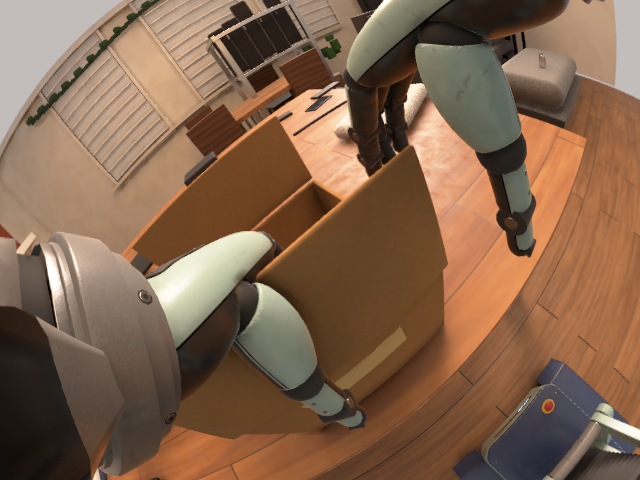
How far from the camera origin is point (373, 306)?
0.466 ft

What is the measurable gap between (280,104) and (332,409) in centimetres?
286.2

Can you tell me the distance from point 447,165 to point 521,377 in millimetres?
867

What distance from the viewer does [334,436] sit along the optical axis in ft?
0.816

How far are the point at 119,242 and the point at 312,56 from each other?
3467 millimetres

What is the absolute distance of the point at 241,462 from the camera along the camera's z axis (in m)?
0.259

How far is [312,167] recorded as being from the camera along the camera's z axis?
65.7 cm

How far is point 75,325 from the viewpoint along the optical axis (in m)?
0.026

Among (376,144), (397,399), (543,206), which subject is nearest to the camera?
(376,144)

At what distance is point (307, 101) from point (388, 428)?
4.171 feet

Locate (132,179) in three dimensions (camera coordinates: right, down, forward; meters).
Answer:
(-2.488, -0.803, 2.573)

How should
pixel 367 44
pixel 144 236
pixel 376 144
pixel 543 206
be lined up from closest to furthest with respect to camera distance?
1. pixel 367 44
2. pixel 376 144
3. pixel 144 236
4. pixel 543 206

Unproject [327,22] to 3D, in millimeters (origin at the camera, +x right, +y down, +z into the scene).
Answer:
(112, -3241, 2701)

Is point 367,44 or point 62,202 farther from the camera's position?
point 62,202

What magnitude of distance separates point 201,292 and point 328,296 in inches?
2.72

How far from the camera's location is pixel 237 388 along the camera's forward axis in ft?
0.399

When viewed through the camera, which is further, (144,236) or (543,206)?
(543,206)

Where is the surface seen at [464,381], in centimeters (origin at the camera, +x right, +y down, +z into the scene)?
(55.8, 54.7, 73.7)

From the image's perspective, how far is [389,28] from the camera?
0.061 metres

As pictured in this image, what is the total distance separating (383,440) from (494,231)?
2.944ft

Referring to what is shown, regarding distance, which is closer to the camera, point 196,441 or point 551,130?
point 196,441

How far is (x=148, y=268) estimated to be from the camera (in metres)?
0.782

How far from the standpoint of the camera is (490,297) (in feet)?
0.883
